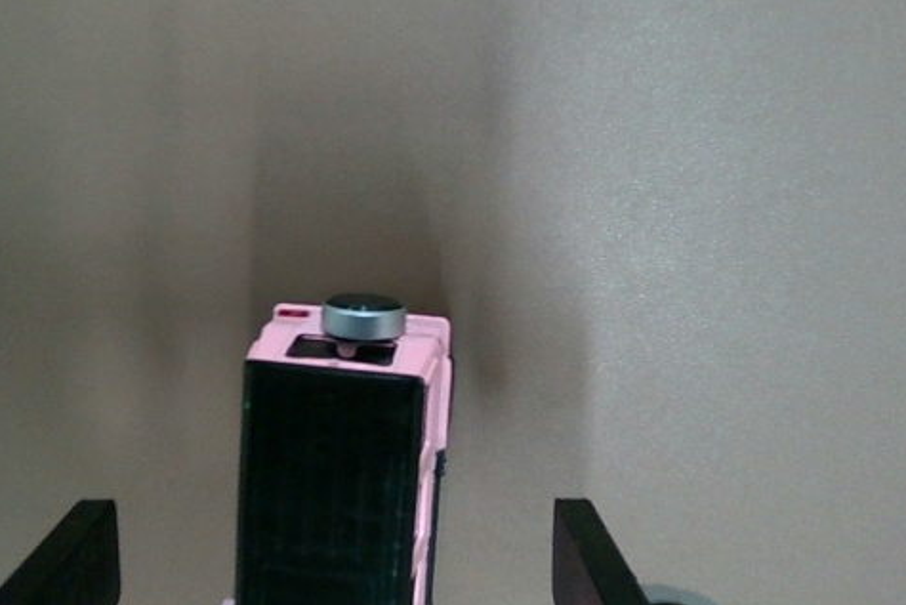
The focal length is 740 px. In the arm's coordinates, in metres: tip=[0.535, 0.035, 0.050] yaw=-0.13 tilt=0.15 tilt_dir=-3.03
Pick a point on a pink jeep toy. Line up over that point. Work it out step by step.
Pink jeep toy: at (346, 397)
Where the gripper would land: (337, 513)
Error right in the image ≈ 0.004 m
Error up in the image ≈ 0.028 m
Image right, in the arm's axes = (cos(yaw), sin(yaw)) = (cos(-0.13), sin(-0.13)) = (0.992, -0.130)
Image up, in the arm's axes = (-sin(yaw), cos(yaw)) = (0.130, 0.992)
Move = error right * image right + error up * image up = 0.004 * (0.992, -0.130) + 0.028 * (0.130, 0.992) = (0.008, 0.027) m
New position = tip + move = (0.535, 0.035) + (0.008, 0.027) = (0.543, 0.062) m
Distance to move = sqrt(0.008^2 + 0.027^2) = 0.028 m
Lined up before moving (within 0.02 m)? 0.028 >= 0.02, so no
